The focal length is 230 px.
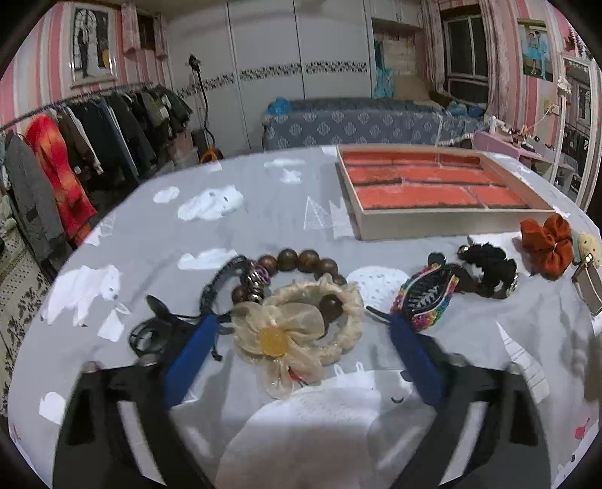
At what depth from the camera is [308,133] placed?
1369 mm

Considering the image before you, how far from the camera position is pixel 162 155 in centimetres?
206.1

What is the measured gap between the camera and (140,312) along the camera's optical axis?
7.25 inches

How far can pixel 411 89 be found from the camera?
276.4cm

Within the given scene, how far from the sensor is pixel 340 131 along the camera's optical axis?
54.12 inches

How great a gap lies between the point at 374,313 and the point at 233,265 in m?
0.134

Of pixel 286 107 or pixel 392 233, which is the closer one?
pixel 392 233

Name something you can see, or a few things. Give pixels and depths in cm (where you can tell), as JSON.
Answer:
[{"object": "cream flower hair tie", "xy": [285, 331]}, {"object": "black scrunchie", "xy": [489, 263], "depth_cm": 16.1}, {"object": "bed", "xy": [358, 120], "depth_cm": 133.7}, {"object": "clothes rack", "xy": [75, 150]}, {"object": "wooden bead bracelet", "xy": [301, 260]}]

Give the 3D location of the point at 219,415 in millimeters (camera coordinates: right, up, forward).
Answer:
(-53, -110, 115)

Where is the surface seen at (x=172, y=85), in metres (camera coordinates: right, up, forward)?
(-1.927, 2.422, 2.436)

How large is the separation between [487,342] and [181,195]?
1.612ft

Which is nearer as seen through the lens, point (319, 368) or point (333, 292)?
point (319, 368)

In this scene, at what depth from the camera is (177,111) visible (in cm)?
183.8

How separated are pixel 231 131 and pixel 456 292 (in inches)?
140.81

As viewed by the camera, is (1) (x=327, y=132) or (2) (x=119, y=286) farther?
(1) (x=327, y=132)

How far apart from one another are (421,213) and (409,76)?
394.2 cm

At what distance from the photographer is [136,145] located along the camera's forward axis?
1297 millimetres

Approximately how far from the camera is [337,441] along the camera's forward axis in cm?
10.0
